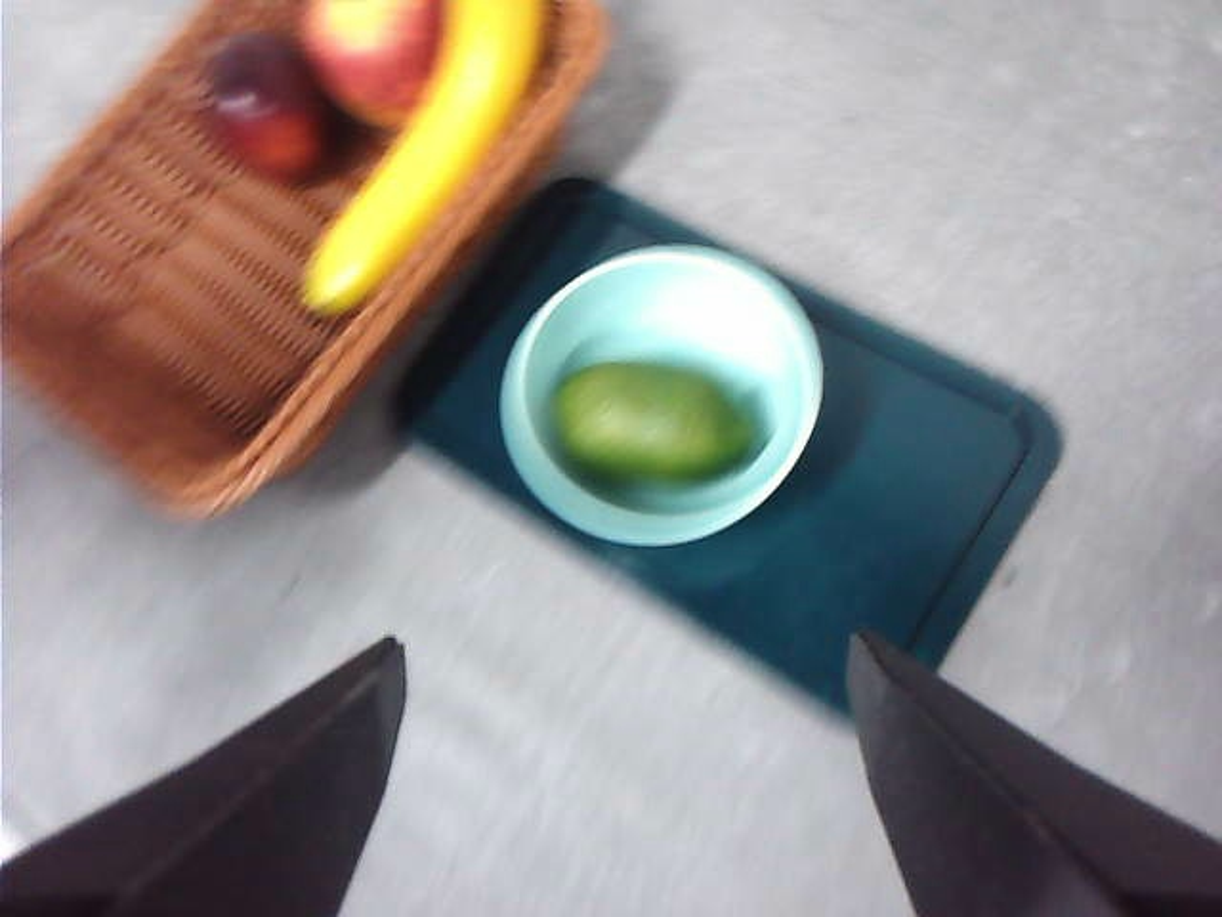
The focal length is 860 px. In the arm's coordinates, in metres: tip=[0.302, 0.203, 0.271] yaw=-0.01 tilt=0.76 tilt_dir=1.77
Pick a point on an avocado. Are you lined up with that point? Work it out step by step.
Avocado: pixel (652, 423)
Going straight down, the gripper lands at: (741, 743)
Offset right in the picture ≈ -0.025 m
Offset up in the picture ≈ 0.115 m
Picture right, in the arm's axes = (cos(yaw), sin(yaw)) = (cos(-0.01), sin(-0.01)) = (1.000, -0.010)
Picture up, in the arm's axes = (-sin(yaw), cos(yaw)) = (0.010, 1.000)
Move = offset right × picture right + offset up × picture up = -0.025 × (1.000, -0.010) + 0.115 × (0.010, 1.000) = (-0.024, 0.115) m
Target = tip + move = (0.302, 0.203) + (-0.024, 0.115) = (0.278, 0.318) m
Length of the move = √((-0.024)² + 0.115²) = 0.117 m
Lined up (within 0.02 m)? 0.117 ≥ 0.02, so no
